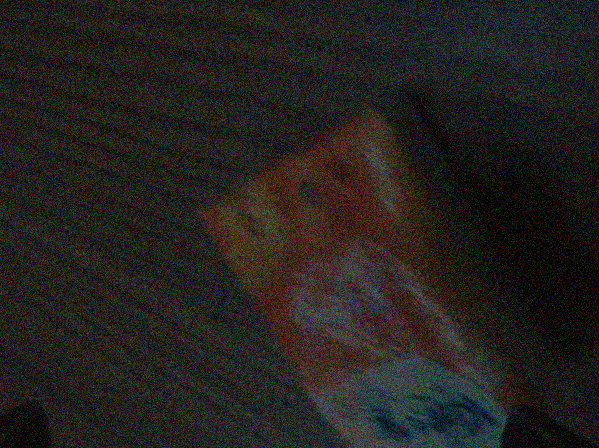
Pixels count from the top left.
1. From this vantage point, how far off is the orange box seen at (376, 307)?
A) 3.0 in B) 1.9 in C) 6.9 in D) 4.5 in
D)
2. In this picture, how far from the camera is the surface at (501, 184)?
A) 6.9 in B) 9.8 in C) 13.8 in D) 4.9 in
D)
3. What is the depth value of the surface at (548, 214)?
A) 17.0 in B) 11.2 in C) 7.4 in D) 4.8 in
D)
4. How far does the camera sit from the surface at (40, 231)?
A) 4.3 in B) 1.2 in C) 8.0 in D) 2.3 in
C)
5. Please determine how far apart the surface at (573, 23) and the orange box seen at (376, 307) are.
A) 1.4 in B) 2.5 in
B)
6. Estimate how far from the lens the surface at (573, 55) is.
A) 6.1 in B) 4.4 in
B)
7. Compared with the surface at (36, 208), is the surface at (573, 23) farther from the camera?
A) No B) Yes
A)
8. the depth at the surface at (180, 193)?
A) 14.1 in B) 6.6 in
B)
